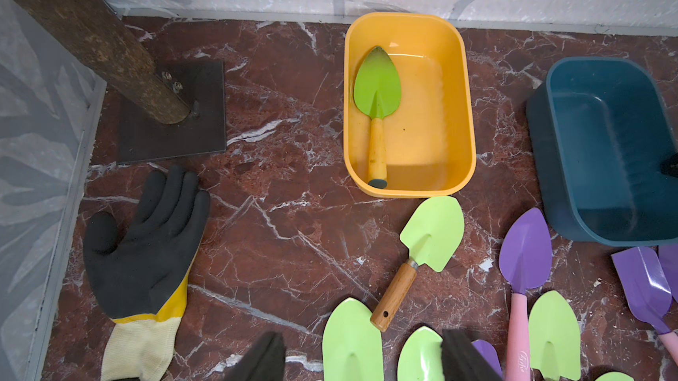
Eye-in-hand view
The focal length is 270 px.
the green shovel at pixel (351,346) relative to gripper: left: 12 millimeters / down: 217 millimeters / forward: 151 millimeters
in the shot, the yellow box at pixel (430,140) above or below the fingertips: above
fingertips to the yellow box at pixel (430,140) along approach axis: 325 millimeters
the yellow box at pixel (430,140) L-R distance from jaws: right: 103 millimeters
